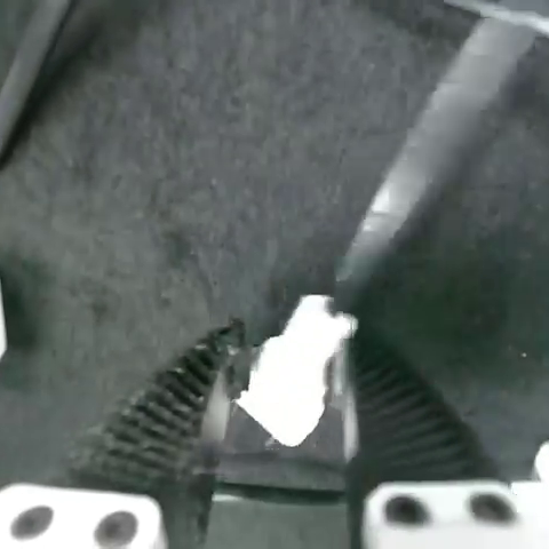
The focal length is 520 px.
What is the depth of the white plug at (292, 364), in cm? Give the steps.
True size ~ 1.8 cm
Edge pixels: (259, 351), (327, 379)
Size in pixels = sqrt((327 - 259)**2 + (379 - 351)**2) = 74 px
Depth = focal length * true size / size in pixels = 520 * 1.8 / 74 = 12.6 cm
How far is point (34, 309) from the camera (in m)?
0.14
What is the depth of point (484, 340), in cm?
13.3
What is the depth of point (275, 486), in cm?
16.6
